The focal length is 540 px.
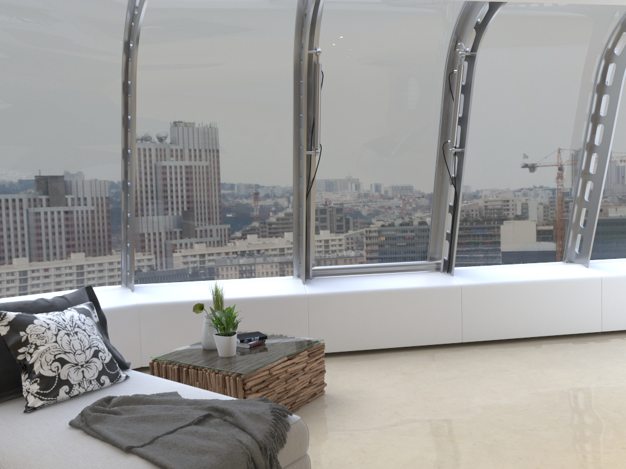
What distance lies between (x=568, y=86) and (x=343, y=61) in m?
2.33

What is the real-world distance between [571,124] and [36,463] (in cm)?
547

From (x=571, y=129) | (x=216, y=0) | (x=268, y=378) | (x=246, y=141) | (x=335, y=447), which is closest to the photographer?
(x=335, y=447)

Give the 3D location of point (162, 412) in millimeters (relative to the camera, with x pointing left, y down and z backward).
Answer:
(712, 842, -2562)

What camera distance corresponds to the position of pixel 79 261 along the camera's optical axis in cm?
498

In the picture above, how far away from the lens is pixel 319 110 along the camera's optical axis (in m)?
4.81

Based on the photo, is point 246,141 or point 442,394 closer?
point 442,394

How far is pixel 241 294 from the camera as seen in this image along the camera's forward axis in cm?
510

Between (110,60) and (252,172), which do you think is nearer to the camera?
(110,60)

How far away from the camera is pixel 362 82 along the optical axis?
5.10m

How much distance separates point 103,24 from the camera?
4.39 m

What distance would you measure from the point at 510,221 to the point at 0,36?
4.98 meters

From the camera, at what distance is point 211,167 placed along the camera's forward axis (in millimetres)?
5123

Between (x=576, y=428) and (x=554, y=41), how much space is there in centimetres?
361

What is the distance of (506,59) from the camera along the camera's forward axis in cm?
523

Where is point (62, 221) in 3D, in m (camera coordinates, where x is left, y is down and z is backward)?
(2.21, -0.11, -4.77)

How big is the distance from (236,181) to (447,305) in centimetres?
239

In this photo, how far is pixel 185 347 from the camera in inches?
161

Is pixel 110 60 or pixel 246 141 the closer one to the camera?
pixel 110 60

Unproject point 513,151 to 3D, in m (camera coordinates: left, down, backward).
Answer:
(-2.06, -0.85, -5.58)

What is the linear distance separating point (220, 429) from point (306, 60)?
324 cm

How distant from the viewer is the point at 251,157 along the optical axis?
5.16 metres

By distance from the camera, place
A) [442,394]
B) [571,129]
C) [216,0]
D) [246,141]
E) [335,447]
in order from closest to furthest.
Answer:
[335,447]
[442,394]
[216,0]
[246,141]
[571,129]
